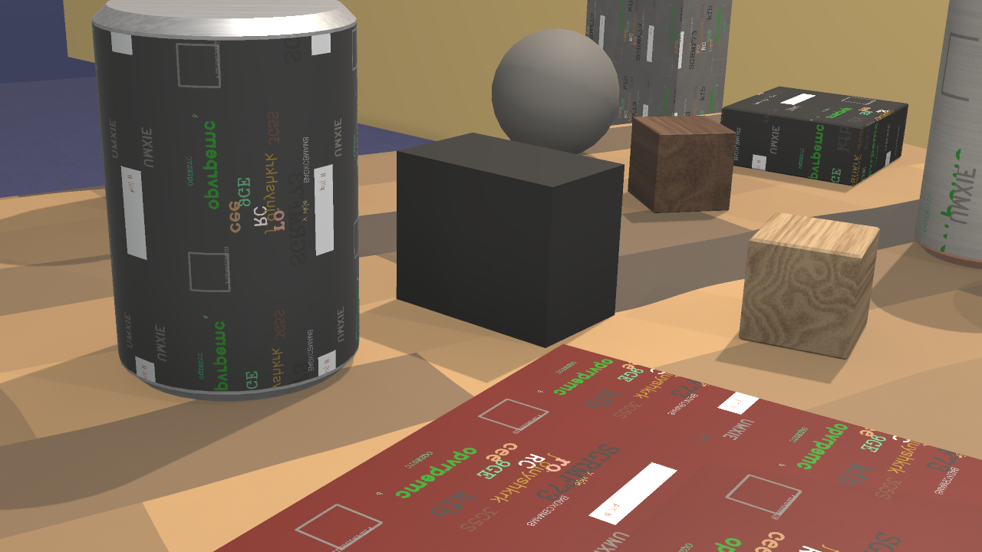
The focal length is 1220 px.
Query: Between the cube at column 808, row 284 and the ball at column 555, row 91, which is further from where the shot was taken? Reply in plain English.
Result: Looks like the ball.
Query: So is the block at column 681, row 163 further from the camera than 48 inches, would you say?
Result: Nope.
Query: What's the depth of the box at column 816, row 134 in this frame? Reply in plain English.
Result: Close to 23.9 inches.
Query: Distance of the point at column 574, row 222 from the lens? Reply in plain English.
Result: Its depth is about 15.5 inches.
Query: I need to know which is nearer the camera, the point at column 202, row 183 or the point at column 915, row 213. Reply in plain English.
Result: The point at column 202, row 183 is nearer.
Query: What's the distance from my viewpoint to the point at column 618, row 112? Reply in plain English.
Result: Close to 74.9 inches.
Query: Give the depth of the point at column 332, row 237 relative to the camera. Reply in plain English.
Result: It's roughly 13.8 inches from the lens.
